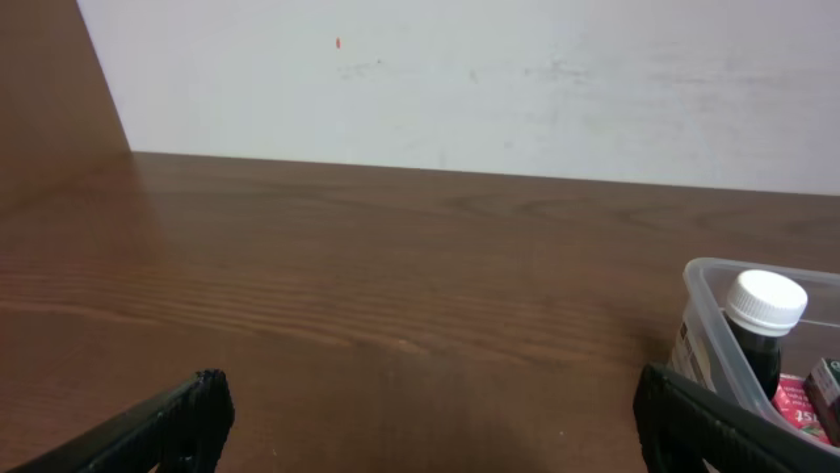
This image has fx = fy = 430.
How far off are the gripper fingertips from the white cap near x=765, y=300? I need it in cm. Roughly 21 centimetres.
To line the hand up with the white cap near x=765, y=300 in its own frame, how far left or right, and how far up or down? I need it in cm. Right: 17 centimetres, down: 5 centimetres.
